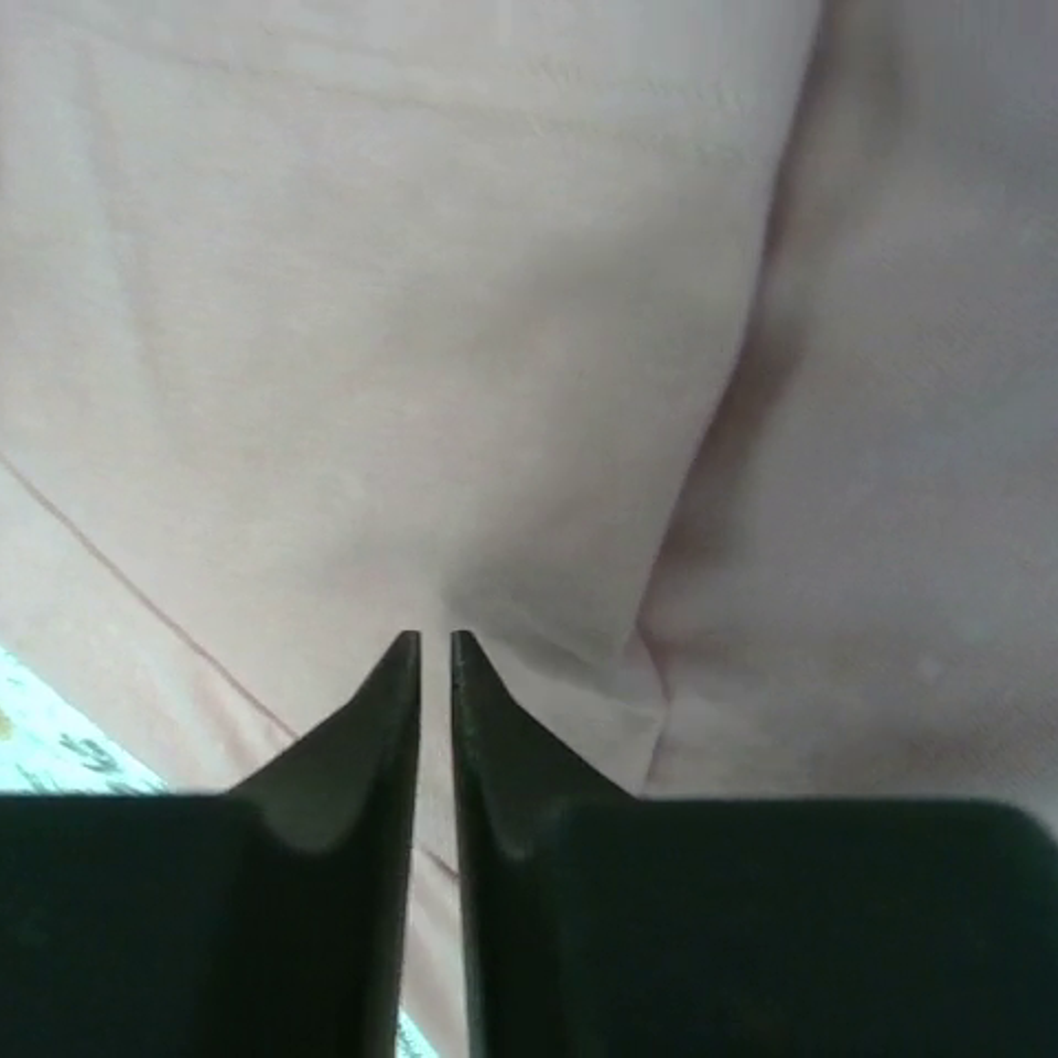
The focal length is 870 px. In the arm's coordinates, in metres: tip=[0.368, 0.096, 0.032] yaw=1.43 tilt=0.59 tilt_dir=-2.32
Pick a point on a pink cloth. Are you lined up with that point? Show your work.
Pink cloth: at (236, 340)
Going straight down, the gripper lands at: (484, 592)
Offset right in the picture ~ -0.053 m
Offset up in the picture ~ 0.041 m
Picture right, in the arm's axes = (cos(yaw), sin(yaw)) = (cos(1.43), sin(1.43)) = (0.140, 0.990)
Picture up, in the arm's axes = (-sin(yaw), cos(yaw)) = (-0.990, 0.140)
Move = offset right * picture right + offset up * picture up = -0.053 * (0.140, 0.990) + 0.041 * (-0.990, 0.140) = (-0.048, -0.047) m
Goal = tip + move = (0.368, 0.096) + (-0.048, -0.047) = (0.320, 0.049) m
Distance to move = sqrt((-0.048)**2 + (-0.047)**2) = 0.067 m
Lined up (within 0.02 m)? 0.067 >= 0.02, so no
